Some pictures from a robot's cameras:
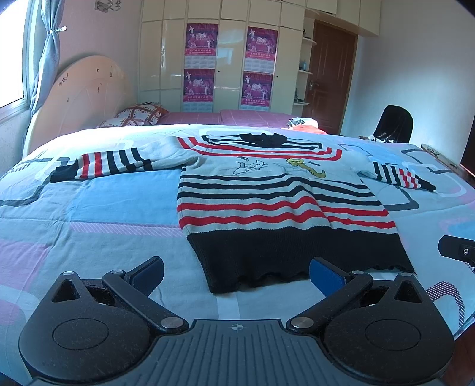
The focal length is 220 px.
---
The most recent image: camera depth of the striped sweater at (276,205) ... 39.0 centimetres
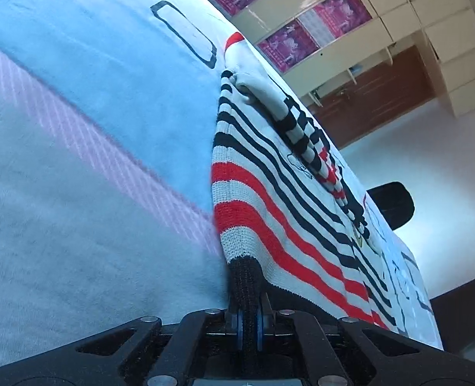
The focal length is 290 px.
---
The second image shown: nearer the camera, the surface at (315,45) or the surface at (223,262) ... The surface at (223,262)
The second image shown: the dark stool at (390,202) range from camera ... 278.1 centimetres
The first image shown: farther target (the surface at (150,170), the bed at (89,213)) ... The surface at (150,170)
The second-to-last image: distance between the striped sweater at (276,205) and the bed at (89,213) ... 33.8 centimetres
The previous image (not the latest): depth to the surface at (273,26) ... 208.7 centimetres
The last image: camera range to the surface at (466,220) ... 217.9 centimetres
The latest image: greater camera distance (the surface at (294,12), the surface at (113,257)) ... The surface at (294,12)
